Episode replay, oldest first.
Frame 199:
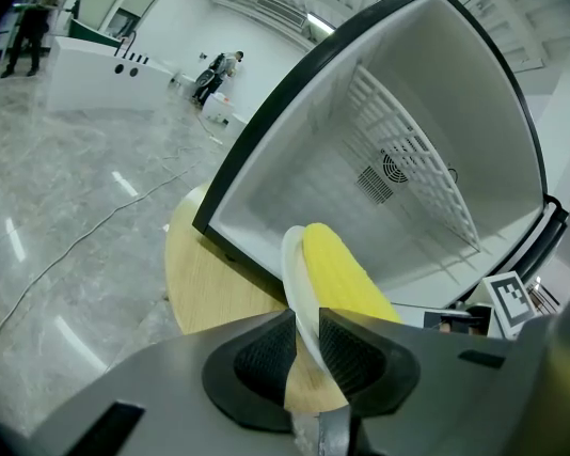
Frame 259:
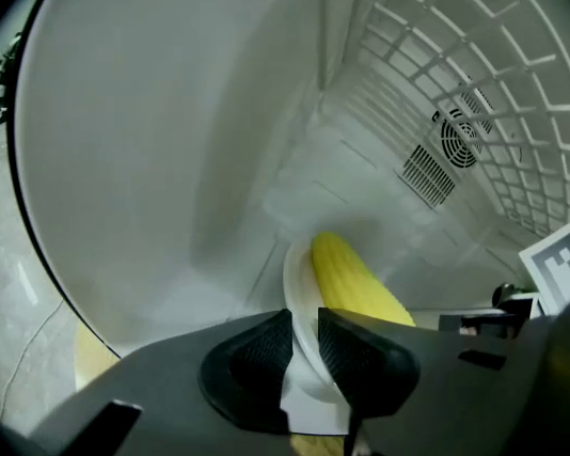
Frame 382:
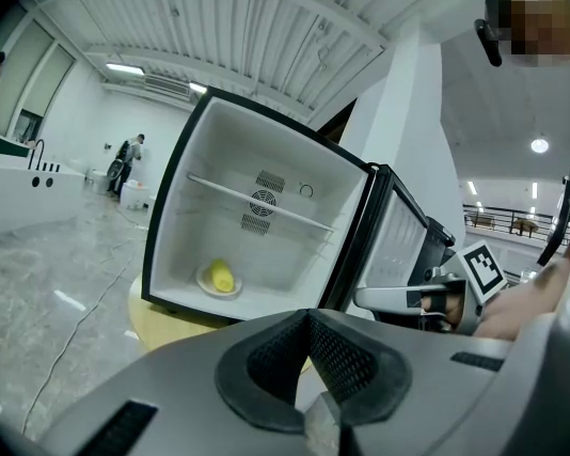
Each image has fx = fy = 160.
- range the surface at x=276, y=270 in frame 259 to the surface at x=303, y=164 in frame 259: 13 cm.
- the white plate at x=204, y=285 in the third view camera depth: 39 cm.
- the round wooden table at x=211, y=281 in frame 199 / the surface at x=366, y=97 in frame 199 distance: 32 cm.
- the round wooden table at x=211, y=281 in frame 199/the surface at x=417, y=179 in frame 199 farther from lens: The surface at x=417, y=179 in frame 199.
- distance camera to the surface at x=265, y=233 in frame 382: 53 cm.
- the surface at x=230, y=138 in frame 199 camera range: 288 cm.
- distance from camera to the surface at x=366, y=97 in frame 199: 17 cm.
